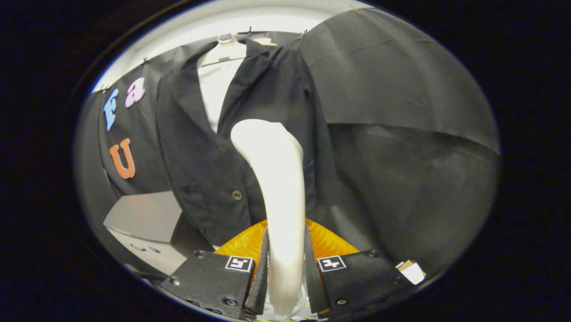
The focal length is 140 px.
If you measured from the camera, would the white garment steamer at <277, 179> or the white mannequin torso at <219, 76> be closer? the white garment steamer
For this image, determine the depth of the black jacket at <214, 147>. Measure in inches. 11.0in
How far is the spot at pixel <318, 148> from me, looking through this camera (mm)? 357mm
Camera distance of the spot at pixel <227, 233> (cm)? 33.8cm
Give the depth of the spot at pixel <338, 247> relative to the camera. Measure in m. 0.083m
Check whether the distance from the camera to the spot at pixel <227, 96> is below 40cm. yep
